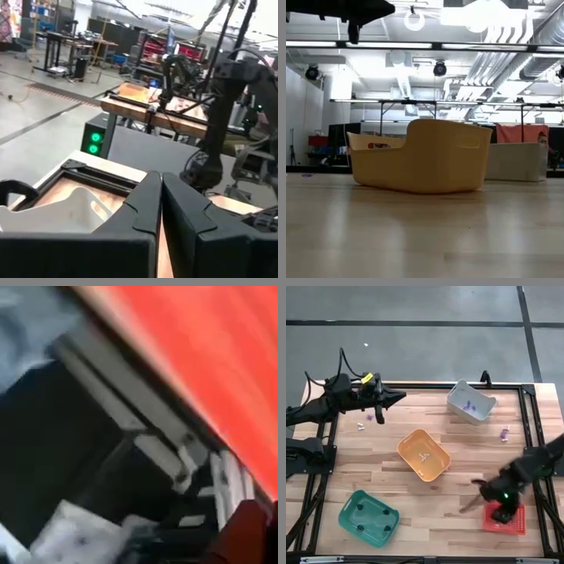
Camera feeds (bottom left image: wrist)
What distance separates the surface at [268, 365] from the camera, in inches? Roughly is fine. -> 6 inches.
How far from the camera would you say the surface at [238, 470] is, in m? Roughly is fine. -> 0.26 metres.
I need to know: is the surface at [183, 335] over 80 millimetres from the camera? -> Yes.
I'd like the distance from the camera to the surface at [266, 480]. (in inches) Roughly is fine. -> 6 inches.
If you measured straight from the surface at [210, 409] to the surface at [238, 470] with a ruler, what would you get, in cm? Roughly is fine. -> 13 centimetres.
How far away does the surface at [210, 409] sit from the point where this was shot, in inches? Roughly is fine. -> 6 inches.
